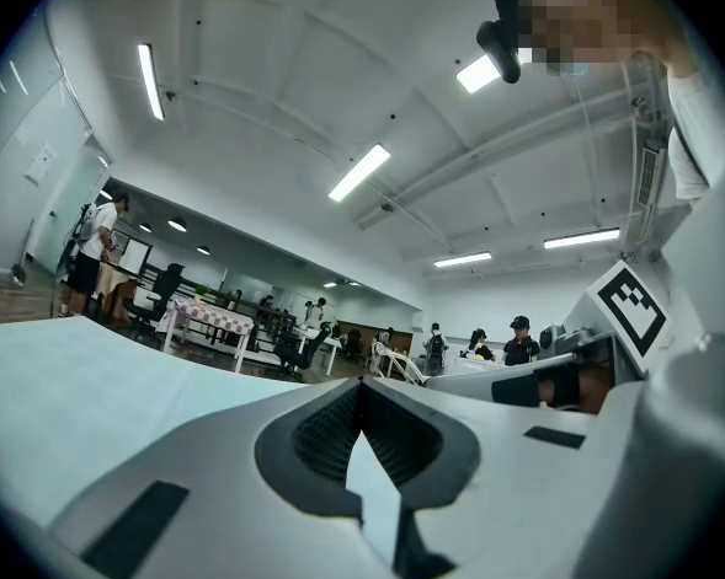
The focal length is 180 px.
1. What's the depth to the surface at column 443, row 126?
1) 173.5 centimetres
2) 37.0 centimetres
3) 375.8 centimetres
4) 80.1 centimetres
1
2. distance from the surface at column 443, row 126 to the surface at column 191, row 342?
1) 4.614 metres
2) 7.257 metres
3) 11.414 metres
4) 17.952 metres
1
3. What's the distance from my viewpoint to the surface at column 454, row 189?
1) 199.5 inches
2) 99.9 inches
2
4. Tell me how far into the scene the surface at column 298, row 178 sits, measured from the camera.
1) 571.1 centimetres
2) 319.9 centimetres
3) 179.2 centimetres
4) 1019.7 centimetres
2
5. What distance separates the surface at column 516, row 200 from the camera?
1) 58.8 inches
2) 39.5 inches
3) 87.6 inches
3
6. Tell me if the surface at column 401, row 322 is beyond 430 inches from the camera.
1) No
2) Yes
1
